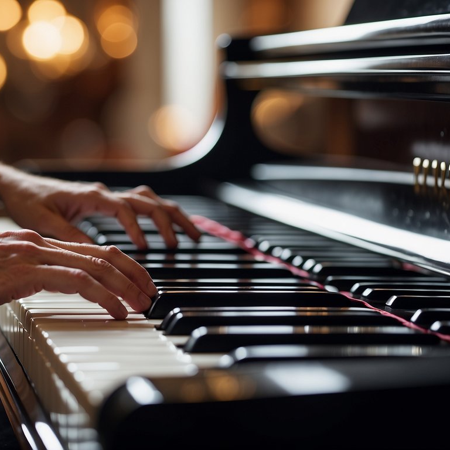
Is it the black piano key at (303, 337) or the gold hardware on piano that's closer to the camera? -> The black piano key, I think.
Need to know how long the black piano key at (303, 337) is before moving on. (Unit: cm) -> around 10 centimeters
